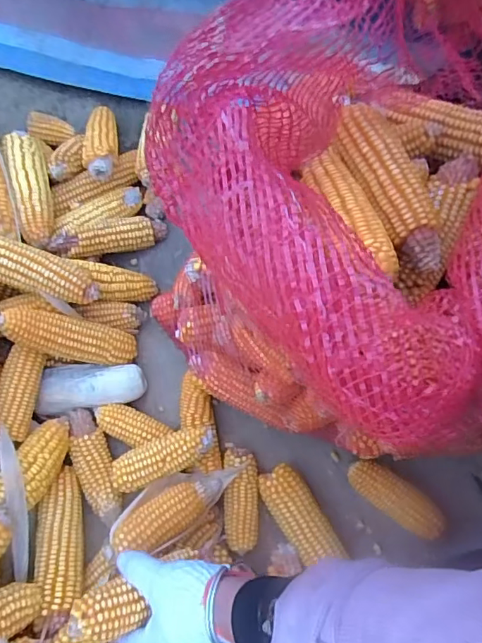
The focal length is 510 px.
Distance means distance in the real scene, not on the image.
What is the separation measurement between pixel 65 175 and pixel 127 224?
10.2cm

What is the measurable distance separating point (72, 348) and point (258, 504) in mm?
278

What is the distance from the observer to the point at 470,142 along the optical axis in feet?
1.583

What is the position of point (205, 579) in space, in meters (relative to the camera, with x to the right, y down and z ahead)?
(-0.028, 0.199, 0.391)

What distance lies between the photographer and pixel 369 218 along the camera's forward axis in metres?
0.398

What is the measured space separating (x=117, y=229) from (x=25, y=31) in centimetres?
31.3

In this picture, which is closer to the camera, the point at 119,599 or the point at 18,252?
the point at 119,599

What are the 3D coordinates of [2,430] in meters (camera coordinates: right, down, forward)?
(-0.245, 0.111, 0.511)

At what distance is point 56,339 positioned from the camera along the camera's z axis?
54.9 cm

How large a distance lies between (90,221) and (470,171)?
0.433m

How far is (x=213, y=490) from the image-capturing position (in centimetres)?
54.7

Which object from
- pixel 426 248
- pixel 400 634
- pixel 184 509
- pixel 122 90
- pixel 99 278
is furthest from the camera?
pixel 122 90

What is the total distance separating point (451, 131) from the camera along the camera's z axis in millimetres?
489

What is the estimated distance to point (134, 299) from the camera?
645 millimetres

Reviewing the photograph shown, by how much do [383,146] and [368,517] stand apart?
1.356 ft

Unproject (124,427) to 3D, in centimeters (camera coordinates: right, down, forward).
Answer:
(-13.6, 12.3, 58.5)

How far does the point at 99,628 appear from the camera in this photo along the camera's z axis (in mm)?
401

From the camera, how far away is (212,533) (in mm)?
553

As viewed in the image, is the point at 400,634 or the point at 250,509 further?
the point at 250,509

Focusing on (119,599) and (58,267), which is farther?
(58,267)

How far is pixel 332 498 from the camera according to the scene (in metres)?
0.608

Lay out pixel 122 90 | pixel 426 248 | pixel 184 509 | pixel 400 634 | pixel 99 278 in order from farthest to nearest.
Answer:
1. pixel 122 90
2. pixel 99 278
3. pixel 184 509
4. pixel 426 248
5. pixel 400 634

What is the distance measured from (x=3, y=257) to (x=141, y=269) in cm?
20.4
